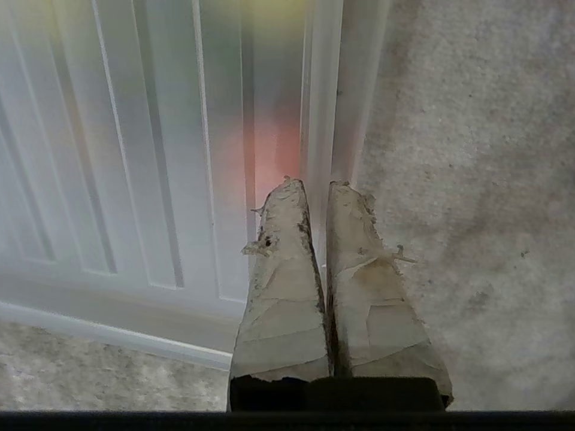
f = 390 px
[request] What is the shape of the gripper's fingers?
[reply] The fingers are long and taper towards their tips.
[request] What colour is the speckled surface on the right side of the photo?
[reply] Mottled grey
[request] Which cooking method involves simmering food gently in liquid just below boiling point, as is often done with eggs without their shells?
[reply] Poaching
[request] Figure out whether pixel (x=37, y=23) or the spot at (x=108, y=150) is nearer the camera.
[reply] pixel (x=37, y=23)
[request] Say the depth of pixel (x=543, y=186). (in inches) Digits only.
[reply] 9.1
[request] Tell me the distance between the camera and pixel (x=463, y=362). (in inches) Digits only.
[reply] 11.9
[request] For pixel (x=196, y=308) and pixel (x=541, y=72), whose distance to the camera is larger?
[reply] pixel (x=196, y=308)
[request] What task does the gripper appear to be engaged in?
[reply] The gripper appears to be approaching or grasping the edge of a ribbed, pale panel-like object.
